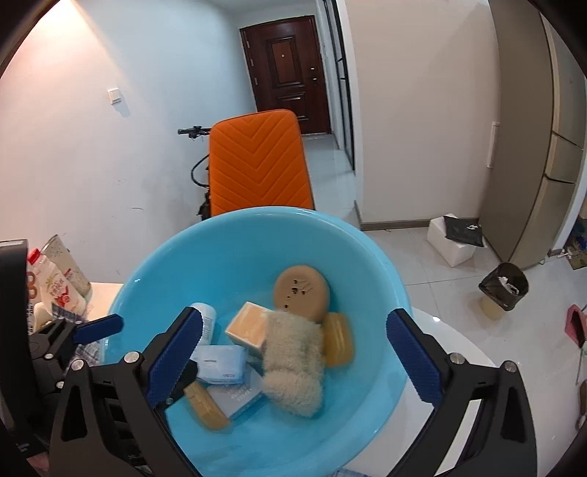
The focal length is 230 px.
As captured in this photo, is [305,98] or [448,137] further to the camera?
[305,98]

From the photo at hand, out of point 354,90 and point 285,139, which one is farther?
point 354,90

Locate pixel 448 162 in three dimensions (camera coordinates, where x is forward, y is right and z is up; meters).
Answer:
(1.100, 0.985, 0.518)

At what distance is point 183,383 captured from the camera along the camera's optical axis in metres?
0.11

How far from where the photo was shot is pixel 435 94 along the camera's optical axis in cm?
84.7

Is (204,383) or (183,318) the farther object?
(204,383)

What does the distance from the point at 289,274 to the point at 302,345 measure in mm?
103

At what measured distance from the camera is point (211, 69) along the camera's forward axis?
1730 mm

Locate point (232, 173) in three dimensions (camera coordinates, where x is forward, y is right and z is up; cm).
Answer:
(81.2, -22.7, 27.5)

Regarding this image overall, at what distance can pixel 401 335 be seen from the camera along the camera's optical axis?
0.09 m

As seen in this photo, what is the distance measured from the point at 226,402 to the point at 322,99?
3950mm

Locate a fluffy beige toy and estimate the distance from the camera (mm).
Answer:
(294, 361), 198 mm

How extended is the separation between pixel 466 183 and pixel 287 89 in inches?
123.55

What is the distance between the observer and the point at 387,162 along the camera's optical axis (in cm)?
118.9

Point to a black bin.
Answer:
(504, 286)

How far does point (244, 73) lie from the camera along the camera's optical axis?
104.94 inches

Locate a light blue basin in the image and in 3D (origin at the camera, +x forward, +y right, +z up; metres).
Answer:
[371,257], at (0.201, 0.074, -0.011)

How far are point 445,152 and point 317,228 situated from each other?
1.33 metres

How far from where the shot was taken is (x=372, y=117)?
3.363 feet

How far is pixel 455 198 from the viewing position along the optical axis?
125.5cm
